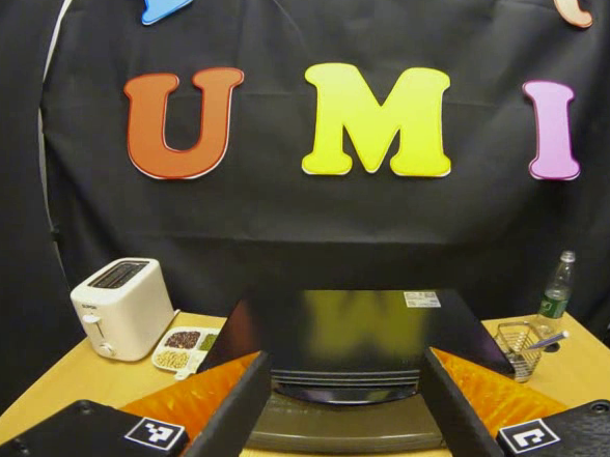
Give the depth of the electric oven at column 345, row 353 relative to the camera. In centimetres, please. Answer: The camera is 30.5 centimetres from the electric oven at column 345, row 353.
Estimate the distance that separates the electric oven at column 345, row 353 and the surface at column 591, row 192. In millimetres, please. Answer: Just about 773 millimetres.
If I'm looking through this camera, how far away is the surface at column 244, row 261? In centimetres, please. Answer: Its depth is about 73.4 centimetres.
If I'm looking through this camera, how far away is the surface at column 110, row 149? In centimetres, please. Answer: The depth is 70.1 centimetres.
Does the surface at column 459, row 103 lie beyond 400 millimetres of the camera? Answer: yes
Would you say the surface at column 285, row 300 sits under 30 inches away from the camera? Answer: yes
